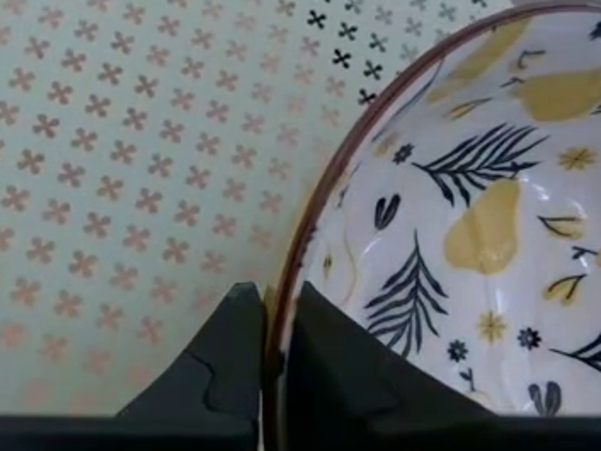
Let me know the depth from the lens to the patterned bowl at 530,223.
15.6 centimeters
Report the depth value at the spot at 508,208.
15.4 centimeters
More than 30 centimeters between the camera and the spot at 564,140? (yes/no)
no
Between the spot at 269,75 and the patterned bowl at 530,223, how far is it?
8.6 centimeters
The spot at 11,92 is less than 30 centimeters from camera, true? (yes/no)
yes
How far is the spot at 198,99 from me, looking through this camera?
16.4 centimeters
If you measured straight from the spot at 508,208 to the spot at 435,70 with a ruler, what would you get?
5.6 centimeters
